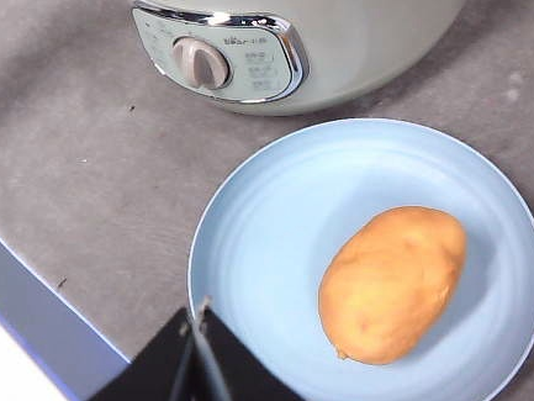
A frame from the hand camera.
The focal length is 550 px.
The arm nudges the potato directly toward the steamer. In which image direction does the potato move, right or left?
Left.
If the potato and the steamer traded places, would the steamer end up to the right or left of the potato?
Right.
